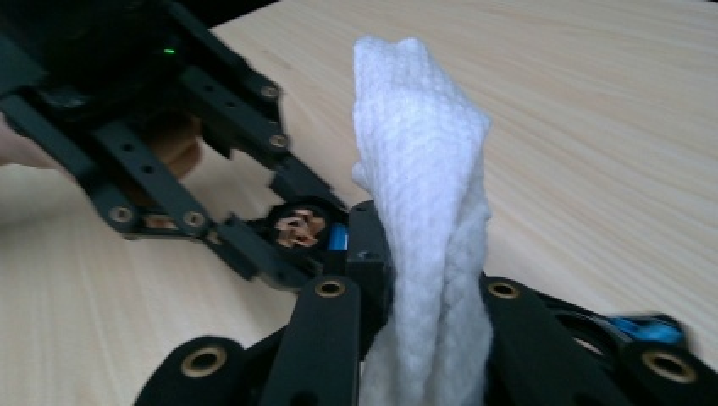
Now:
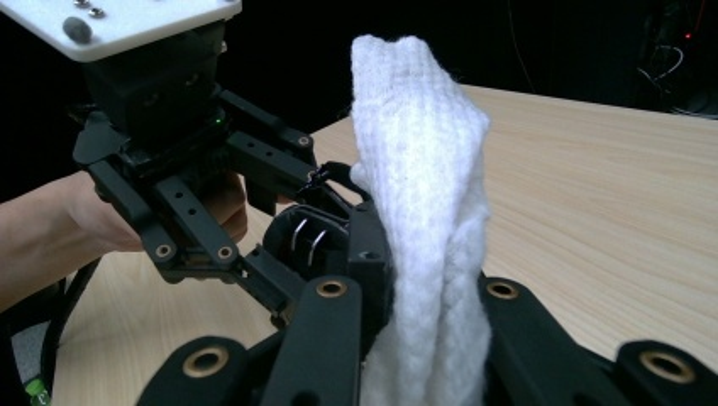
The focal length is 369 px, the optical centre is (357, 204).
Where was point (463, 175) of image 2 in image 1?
moved
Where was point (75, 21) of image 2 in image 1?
out of view
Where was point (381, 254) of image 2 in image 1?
moved
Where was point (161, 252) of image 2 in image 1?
moved
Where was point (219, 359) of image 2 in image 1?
on the gripper
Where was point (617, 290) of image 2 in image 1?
[619, 197]
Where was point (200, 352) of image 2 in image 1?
on the gripper
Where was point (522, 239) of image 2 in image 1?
[514, 136]
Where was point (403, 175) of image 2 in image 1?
moved
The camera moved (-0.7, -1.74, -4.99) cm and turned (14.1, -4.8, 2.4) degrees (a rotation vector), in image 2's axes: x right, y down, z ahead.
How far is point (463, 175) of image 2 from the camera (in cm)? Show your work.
Same point in image 1: it moved, so can't triangulate
Estimated depth ~ 8.1 cm
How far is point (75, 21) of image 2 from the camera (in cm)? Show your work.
Same point in image 1: out of view, so can't triangulate
Estimated depth ~ 10.9 cm
